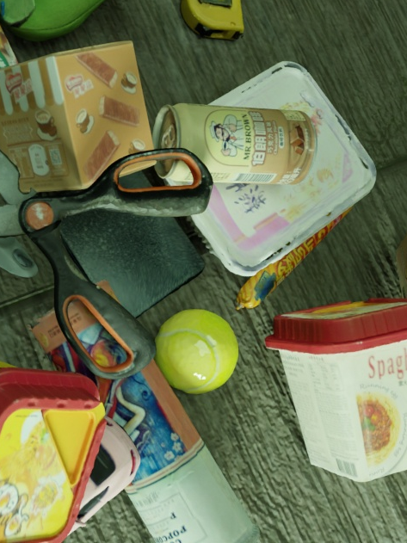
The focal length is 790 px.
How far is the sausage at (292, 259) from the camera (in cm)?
68.6
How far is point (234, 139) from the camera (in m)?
0.575
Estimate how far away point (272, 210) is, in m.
0.643
